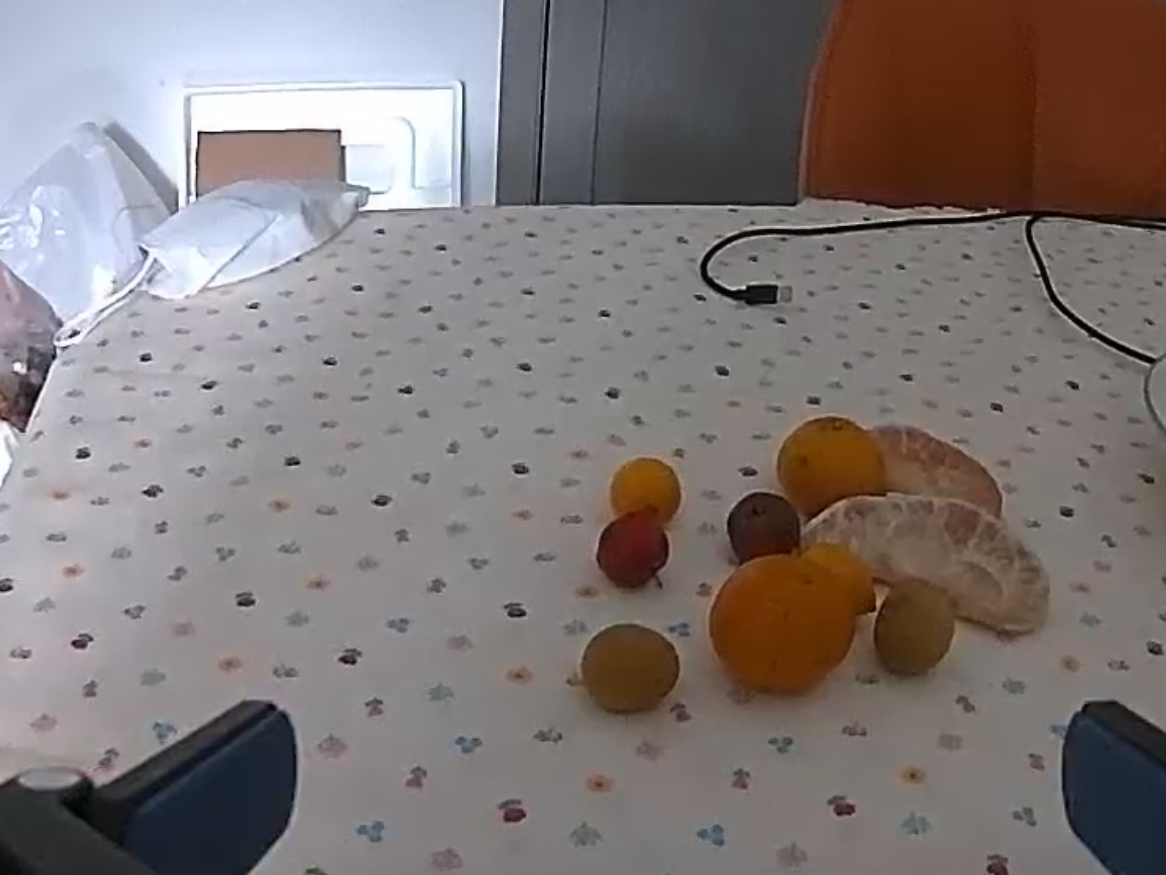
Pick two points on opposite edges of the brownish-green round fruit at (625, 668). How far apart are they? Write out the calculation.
Actual span ≈ 2.8 cm
Edges: (580, 668), (679, 668)
Span in the image = 679 - 580 = 99 px
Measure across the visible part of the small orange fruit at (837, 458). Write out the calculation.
Actual span ≈ 3.9 cm
Edges: (777, 478), (877, 446)
Span in the image = sqrt((877 - 777)^2 + (478 - 446)^2) = 105 px
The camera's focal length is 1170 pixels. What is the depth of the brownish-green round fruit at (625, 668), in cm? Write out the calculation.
Distance = focal length * actual span / span in the image = 1170 * 2.8 / 99 = 33.1 cm
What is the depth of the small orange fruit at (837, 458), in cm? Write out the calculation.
Distance = focal length * actual span / span in the image = 1170 * 3.9 / 105 = 43.5 cm
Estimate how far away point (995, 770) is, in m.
0.322
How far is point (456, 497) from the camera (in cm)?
42.4
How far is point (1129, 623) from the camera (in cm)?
38.8
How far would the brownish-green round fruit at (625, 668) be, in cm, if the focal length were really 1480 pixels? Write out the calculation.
Distance = focal length * actual span / span in the image = 1480 * 2.8 / 99 = 41.9 cm
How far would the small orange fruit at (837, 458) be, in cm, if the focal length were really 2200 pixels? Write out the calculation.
Distance = focal length * actual span / span in the image = 2200 * 3.9 / 105 = 81.7 cm
